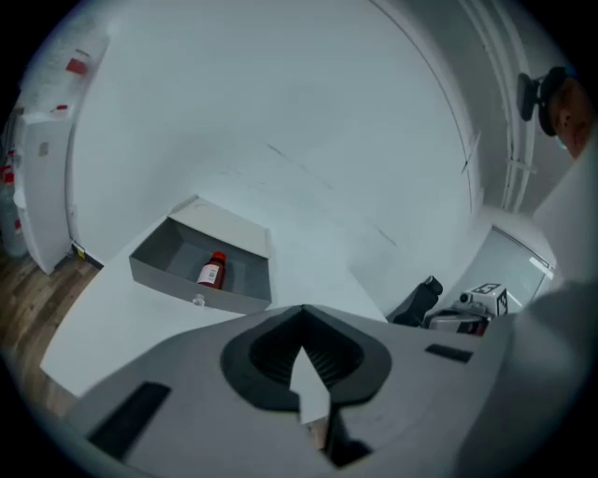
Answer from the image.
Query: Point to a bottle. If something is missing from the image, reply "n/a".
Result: (212, 272)
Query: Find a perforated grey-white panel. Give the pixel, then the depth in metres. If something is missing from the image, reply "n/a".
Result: n/a
